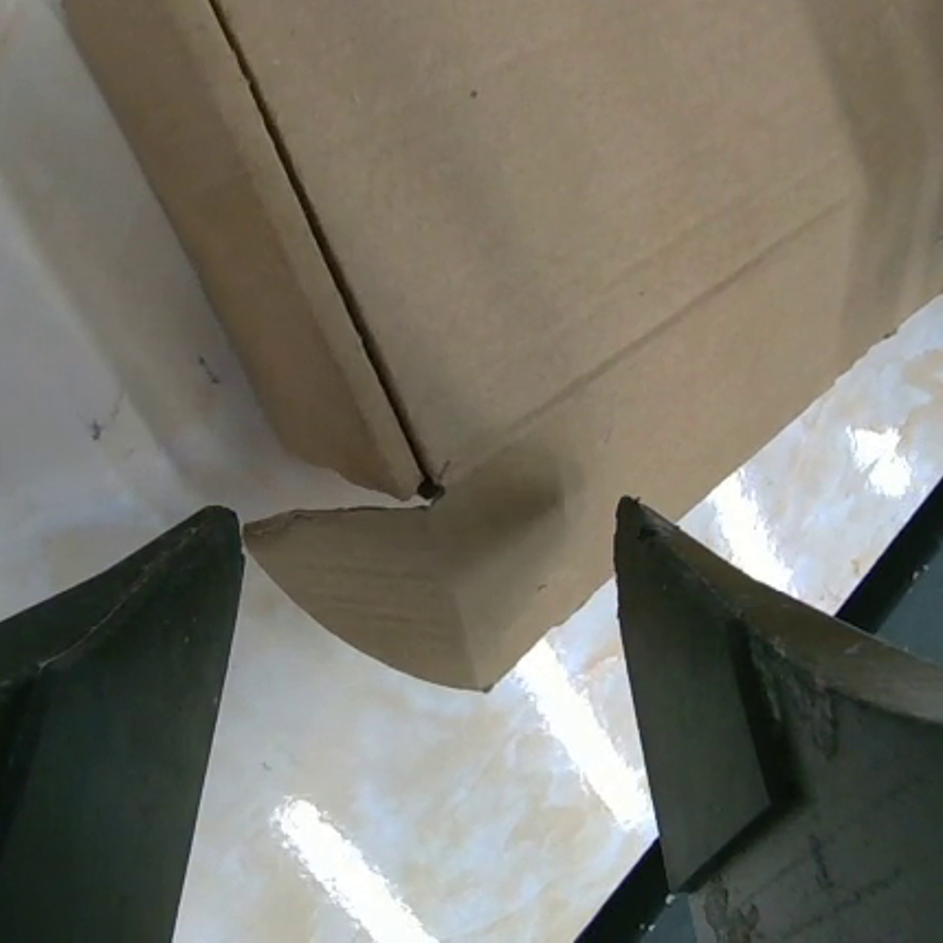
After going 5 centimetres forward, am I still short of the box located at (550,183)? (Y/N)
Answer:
N
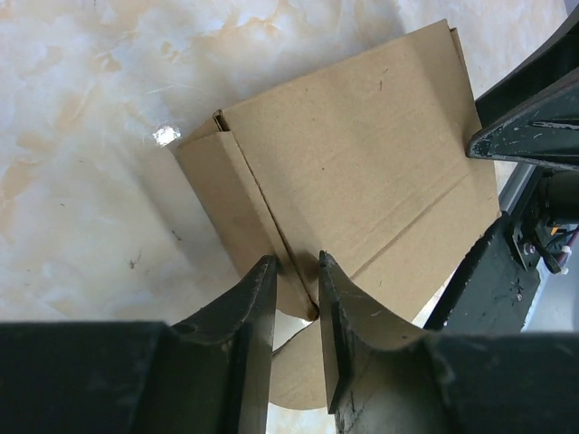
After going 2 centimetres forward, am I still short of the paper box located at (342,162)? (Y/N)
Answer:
Y
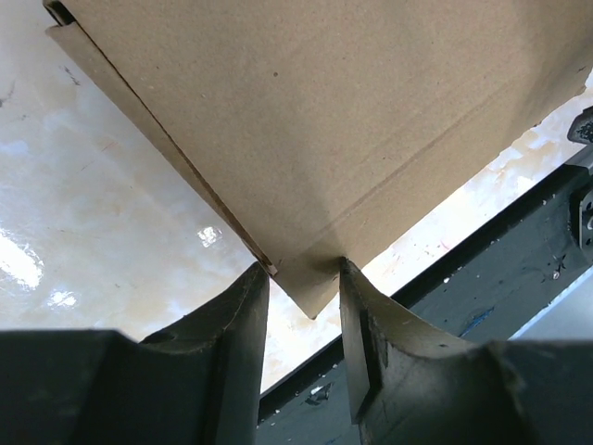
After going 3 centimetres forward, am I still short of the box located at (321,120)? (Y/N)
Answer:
N
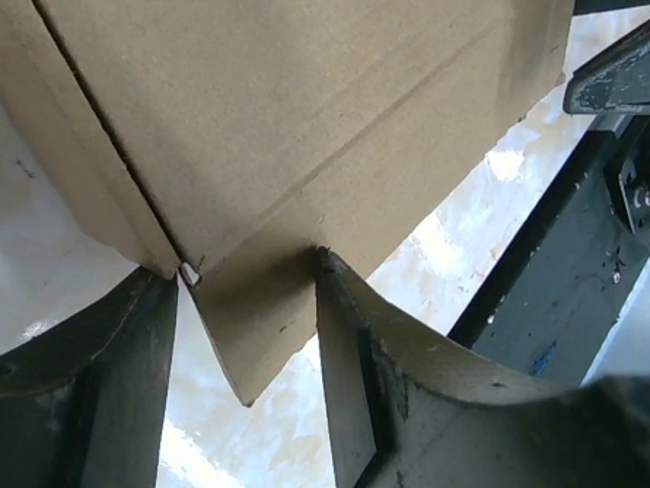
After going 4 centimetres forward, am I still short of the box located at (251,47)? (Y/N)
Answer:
N
